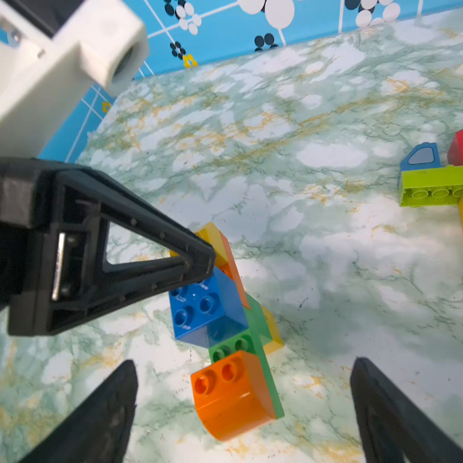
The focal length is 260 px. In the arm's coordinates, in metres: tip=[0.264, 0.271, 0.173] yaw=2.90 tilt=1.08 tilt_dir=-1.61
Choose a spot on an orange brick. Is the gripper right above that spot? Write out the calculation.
Orange brick: at (234, 407)
Spot straight below the gripper: (306, 395)
Error right in the picture ≈ -0.017 m
Error up in the picture ≈ -0.009 m
Picture right, in the arm's axes = (cos(yaw), sin(yaw)) = (cos(2.90), sin(2.90)) = (-0.971, 0.239)
Picture up, in the arm's axes = (-sin(yaw), cos(yaw)) = (-0.239, -0.971)
Move = error right × picture right + error up × picture up = -0.017 × (-0.971, 0.239) + (-0.009) × (-0.239, -0.971) = (0.019, 0.005) m
Goal = tip + move = (0.264, 0.271) + (0.019, 0.005) = (0.283, 0.276) m
Distance to move = √(0.019² + 0.005²) = 0.01965 m
Lined up (within 0.02 m)? 0.01965 < 0.02, so yes
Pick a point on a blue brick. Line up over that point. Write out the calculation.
Blue brick: at (208, 315)
Spot straight below the gripper: (306, 395)
Error right in the picture ≈ -0.027 m
Error up in the picture ≈ 0.028 m
Picture right, in the arm's axes = (cos(yaw), sin(yaw)) = (cos(2.90), sin(2.90)) = (-0.971, 0.239)
Picture up, in the arm's axes = (-sin(yaw), cos(yaw)) = (-0.239, -0.971)
Move = error right × picture right + error up × picture up = -0.027 × (-0.971, 0.239) + 0.028 × (-0.239, -0.971) = (0.020, -0.034) m
Goal = tip + move = (0.264, 0.271) + (0.020, -0.034) = (0.284, 0.237) m
Distance to move = √(0.020² + (-0.034)²) = 0.039 m
Lined up before moving (within 0.02 m)? 0.039 ≥ 0.02, so no
